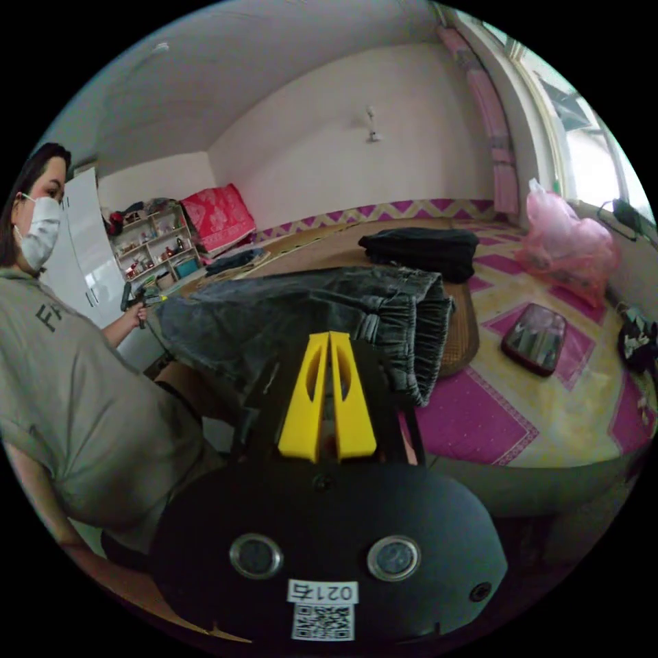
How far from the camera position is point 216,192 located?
8.771 ft

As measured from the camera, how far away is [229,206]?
9.539 ft

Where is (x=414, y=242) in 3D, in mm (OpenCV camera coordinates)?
(305, -329, 612)

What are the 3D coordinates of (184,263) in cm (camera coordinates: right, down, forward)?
(-274.0, -133.2, 287.2)

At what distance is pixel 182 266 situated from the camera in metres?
2.866

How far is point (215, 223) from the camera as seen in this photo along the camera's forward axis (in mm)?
2816

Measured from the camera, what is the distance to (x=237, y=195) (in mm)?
2946

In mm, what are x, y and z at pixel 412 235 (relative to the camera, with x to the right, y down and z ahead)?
(314, -377, 640)

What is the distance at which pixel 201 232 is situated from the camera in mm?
2685

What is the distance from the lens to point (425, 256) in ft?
1.877

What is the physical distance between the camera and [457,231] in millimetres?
603

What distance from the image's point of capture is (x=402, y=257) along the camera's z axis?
0.645m
